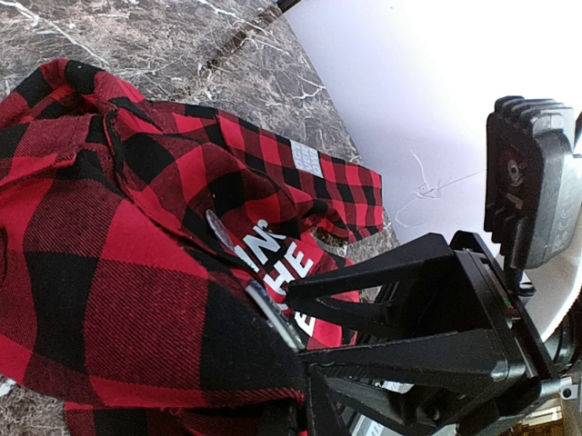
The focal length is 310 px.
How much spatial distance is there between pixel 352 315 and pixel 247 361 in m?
0.09

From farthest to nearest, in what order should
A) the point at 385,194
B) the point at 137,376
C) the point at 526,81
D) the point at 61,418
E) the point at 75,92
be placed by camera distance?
the point at 385,194 > the point at 526,81 > the point at 75,92 > the point at 61,418 > the point at 137,376

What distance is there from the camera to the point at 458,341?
9.2cm

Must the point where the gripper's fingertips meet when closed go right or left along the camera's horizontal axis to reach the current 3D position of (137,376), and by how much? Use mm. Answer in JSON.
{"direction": "left", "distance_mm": 43}

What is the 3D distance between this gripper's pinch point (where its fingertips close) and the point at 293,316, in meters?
0.20

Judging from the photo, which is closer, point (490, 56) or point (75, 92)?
point (75, 92)

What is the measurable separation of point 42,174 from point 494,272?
0.21 m

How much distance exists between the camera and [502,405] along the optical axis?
87mm

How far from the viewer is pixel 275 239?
32.2 centimetres

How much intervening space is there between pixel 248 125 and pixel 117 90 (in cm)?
20.9

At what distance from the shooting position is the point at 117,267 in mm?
86

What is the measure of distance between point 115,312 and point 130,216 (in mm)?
38

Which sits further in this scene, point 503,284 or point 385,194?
point 385,194

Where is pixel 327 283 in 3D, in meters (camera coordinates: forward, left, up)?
(0.134, -0.018, -0.030)

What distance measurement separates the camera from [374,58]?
0.65 m

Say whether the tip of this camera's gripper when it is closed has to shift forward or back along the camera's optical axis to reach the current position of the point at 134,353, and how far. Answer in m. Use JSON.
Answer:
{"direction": "back", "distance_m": 0.020}

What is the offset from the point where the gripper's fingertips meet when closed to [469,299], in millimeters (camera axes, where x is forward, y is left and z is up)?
(21, -75, 19)

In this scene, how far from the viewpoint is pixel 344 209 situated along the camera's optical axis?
506 millimetres

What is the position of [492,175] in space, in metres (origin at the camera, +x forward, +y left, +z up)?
(0.102, -0.080, 0.016)

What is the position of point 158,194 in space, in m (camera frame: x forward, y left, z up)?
(0.197, 0.085, 0.015)

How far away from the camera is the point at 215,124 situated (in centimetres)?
32.5

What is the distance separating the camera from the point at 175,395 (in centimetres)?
7.0

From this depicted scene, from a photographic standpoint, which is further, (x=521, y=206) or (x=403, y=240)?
(x=403, y=240)

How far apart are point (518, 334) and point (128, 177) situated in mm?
216

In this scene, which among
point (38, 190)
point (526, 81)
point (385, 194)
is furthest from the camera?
point (385, 194)

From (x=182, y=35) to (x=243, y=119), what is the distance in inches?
5.63

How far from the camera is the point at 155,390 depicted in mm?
70
